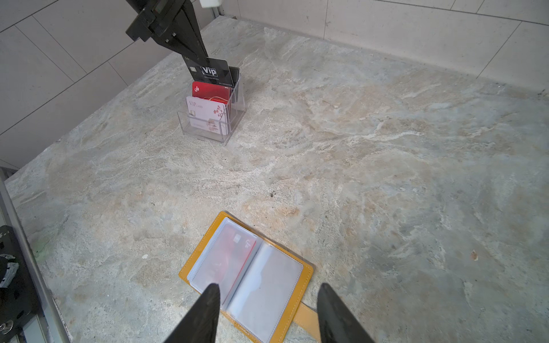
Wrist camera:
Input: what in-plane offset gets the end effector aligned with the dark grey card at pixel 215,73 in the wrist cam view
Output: The offset is 8.9 cm left and 10.0 cm up.
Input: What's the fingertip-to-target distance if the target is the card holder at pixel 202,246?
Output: That's about 21.6 cm.
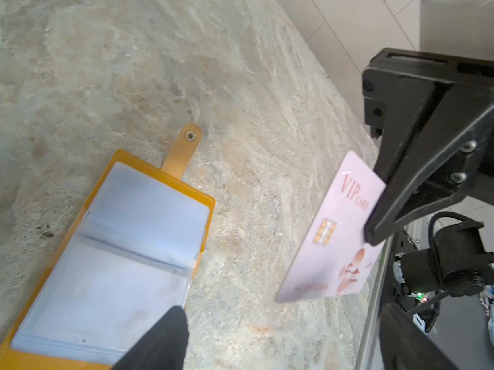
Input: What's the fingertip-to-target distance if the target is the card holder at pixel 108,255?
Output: That's about 17.2 cm.
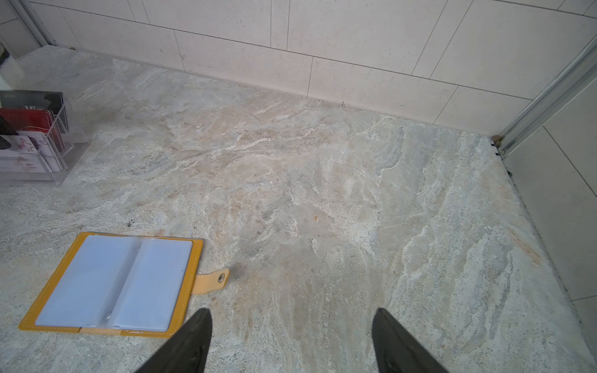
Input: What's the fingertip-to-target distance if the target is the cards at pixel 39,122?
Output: That's about 44.9 cm.
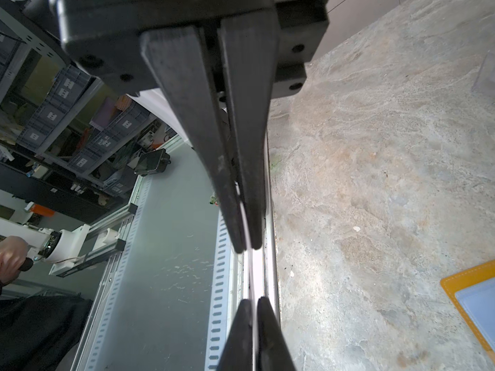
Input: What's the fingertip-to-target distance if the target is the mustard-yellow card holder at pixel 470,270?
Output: That's about 25.9 cm.
